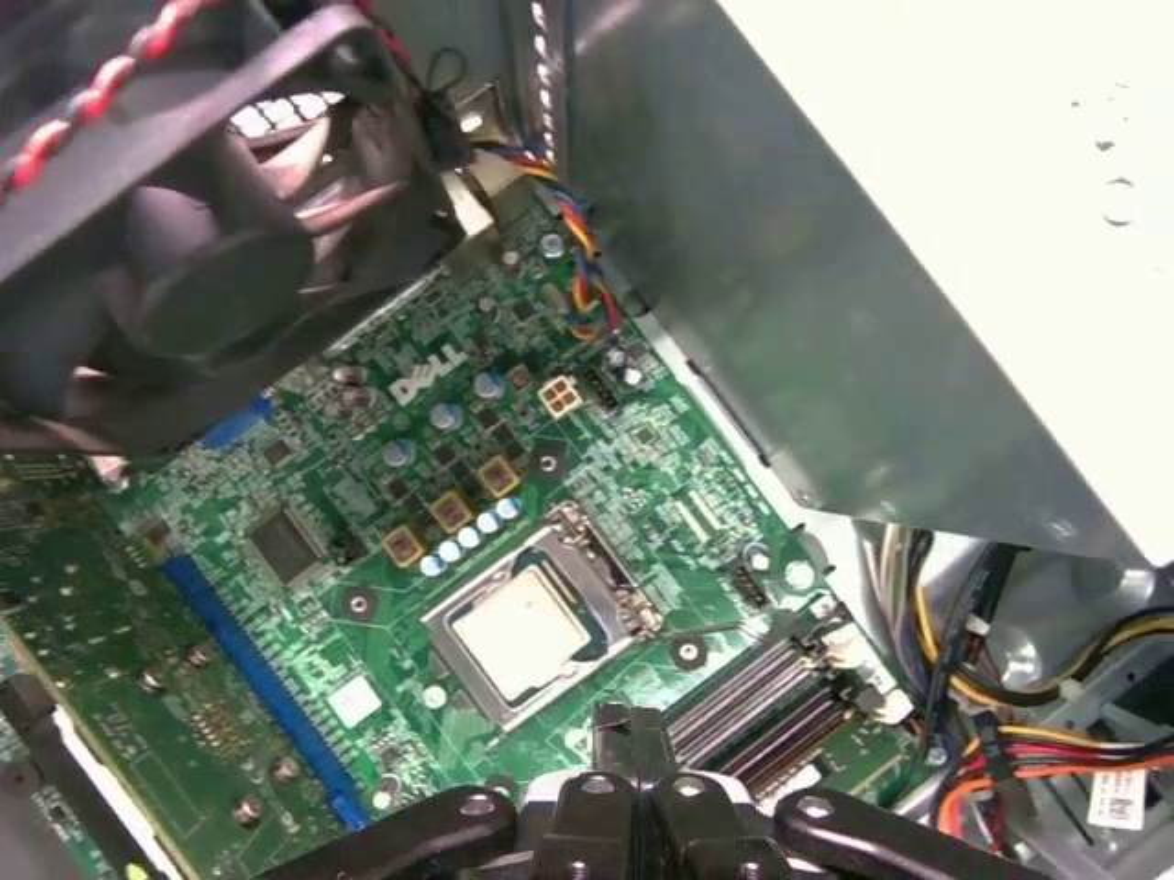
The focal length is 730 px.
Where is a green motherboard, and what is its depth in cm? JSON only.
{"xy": [479, 527], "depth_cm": 22.7}
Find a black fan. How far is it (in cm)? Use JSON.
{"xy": [202, 283], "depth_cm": 12.6}
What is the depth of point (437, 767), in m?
0.230
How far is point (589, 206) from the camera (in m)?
0.227
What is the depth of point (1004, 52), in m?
0.095
